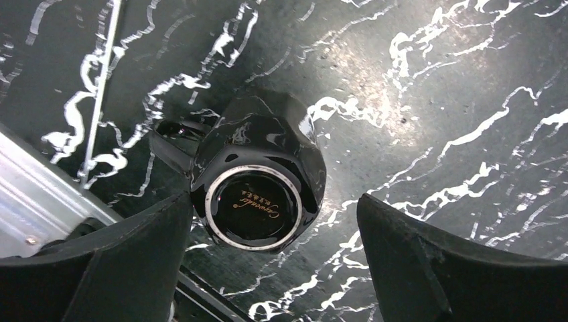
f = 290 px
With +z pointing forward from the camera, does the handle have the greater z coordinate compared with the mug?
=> Yes.
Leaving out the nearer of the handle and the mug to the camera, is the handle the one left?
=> Yes.
